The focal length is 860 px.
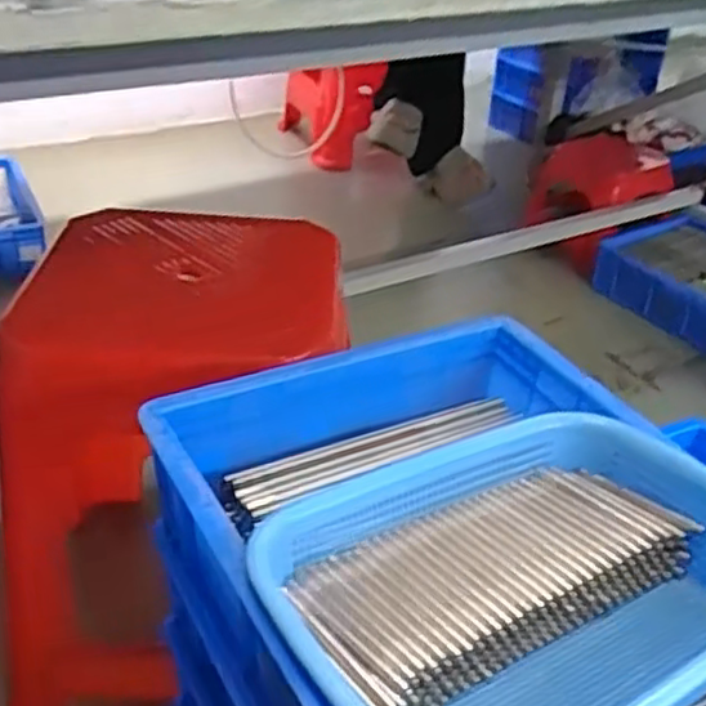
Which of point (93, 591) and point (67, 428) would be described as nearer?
point (67, 428)

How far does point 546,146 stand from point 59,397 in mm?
1645

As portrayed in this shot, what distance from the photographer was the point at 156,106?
6.841 ft

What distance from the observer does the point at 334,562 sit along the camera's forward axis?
1.597 feet

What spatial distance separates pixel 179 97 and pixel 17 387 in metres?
1.579

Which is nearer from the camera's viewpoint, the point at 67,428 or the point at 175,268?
the point at 67,428

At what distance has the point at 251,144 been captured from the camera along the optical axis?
2.140 meters

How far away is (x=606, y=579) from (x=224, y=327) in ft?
1.261

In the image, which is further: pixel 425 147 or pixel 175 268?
pixel 425 147

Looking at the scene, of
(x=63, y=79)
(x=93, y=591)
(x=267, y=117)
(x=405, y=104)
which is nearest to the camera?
(x=63, y=79)

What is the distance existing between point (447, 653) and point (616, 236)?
1.548 metres

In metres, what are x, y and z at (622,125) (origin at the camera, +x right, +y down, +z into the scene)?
(0.639, -0.534, 2.084)

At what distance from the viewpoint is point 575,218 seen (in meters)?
1.775

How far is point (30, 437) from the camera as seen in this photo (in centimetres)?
70.4

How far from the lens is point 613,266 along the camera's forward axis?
174.8 centimetres

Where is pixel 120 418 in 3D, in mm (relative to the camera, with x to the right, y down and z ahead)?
(-192, 55, 713)

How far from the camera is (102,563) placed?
113.0 cm

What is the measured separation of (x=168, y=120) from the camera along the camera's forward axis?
220.5 centimetres

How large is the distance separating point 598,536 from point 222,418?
0.840 feet

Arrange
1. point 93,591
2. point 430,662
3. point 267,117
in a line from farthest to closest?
point 267,117, point 93,591, point 430,662

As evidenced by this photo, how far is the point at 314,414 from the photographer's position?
0.622 metres

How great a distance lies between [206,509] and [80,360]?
0.267 metres

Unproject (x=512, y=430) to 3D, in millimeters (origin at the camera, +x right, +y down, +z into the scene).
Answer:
(104, 51, 561)
